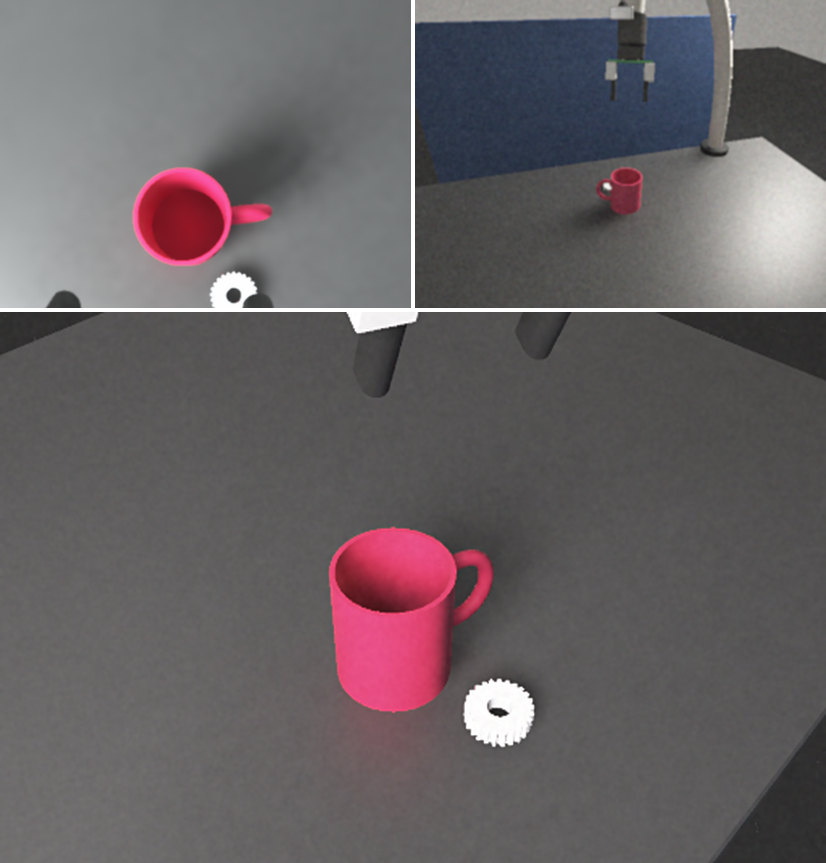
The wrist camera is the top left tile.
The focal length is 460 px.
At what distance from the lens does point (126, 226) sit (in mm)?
431

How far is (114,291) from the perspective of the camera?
41.6 centimetres

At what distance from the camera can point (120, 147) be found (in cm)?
45.0

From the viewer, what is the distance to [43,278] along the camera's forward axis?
16.53 inches

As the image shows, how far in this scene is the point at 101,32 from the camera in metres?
0.482
